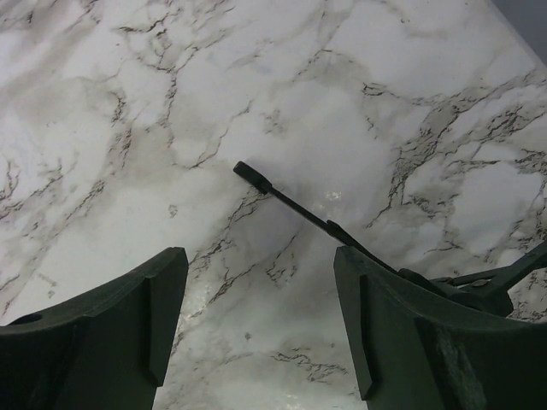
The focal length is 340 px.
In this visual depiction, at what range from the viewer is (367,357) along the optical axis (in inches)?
3.73

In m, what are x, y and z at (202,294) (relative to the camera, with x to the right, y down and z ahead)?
(-0.042, 0.051, 0.194)

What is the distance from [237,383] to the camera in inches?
7.51

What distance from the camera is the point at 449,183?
0.624 ft

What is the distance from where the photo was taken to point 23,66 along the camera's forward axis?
8.13 inches

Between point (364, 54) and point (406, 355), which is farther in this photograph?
point (364, 54)

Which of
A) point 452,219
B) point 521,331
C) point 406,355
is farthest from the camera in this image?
point 452,219

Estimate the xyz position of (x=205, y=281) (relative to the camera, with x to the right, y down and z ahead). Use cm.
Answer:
(-4.1, 4.3, 19.4)

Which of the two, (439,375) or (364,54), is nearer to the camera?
(439,375)

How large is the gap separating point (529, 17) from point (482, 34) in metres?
0.03

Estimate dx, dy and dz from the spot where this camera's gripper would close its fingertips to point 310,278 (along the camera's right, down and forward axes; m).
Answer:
(0.026, 0.021, 0.042)

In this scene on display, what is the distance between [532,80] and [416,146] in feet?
0.25

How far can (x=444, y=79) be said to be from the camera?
19.3 centimetres

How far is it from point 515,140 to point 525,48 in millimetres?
55

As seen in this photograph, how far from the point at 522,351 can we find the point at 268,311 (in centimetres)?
16.1

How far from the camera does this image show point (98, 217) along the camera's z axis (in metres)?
0.20

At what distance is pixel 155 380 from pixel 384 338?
0.228 feet

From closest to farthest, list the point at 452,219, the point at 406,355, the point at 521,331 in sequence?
the point at 521,331 → the point at 406,355 → the point at 452,219

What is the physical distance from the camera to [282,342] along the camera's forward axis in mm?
191

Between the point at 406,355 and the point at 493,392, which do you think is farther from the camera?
the point at 406,355

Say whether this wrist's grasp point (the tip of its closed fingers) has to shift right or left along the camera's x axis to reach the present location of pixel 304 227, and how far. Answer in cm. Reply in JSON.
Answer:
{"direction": "right", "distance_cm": 2.3}

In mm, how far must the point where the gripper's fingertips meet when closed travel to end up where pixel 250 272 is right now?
48

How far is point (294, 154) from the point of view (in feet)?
0.64

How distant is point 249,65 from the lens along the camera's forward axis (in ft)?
0.65

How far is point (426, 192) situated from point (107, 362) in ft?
0.57

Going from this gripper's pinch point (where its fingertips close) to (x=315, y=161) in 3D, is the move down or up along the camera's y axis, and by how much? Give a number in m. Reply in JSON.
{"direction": "up", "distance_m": 0.046}

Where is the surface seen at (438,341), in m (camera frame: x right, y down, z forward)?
(0.026, 0.022, 0.054)
